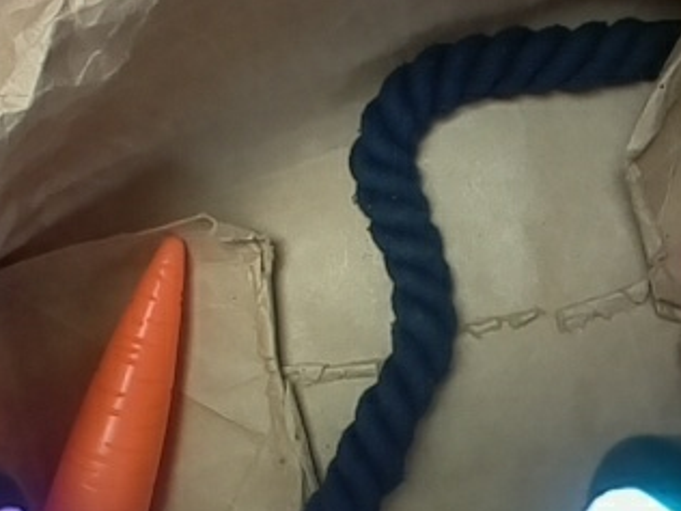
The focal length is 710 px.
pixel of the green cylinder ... can't see any green cylinder
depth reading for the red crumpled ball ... not in the image
